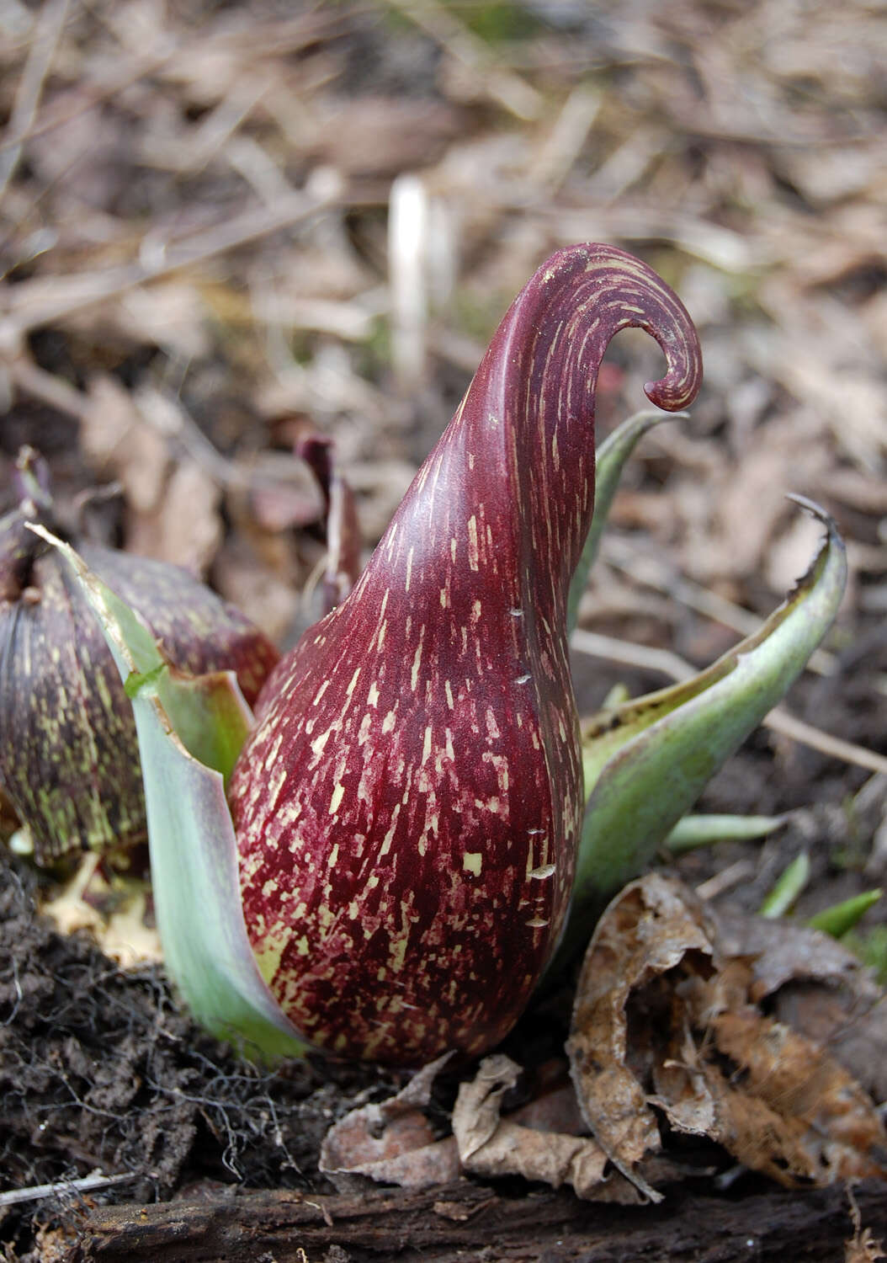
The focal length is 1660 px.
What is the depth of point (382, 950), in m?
0.202
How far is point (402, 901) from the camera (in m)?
0.198
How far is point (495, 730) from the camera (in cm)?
19.2
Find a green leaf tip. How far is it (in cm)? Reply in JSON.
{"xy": [192, 830], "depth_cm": 20.8}
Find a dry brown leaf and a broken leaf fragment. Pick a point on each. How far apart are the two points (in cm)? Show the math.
Dry brown leaf: pixel (604, 1004), depth ~ 22.2 cm
Broken leaf fragment: pixel (526, 1142), depth ~ 21.9 cm
Gap in the image plane ~ 2.1 cm
Depth gap = 22.2 - 21.9 = 0.3 cm
Straight-line distance = sqrt(gap in the image plane**2 + depth gap**2) = sqrt(2.1**2 + 0.3**2) = 2.1 cm
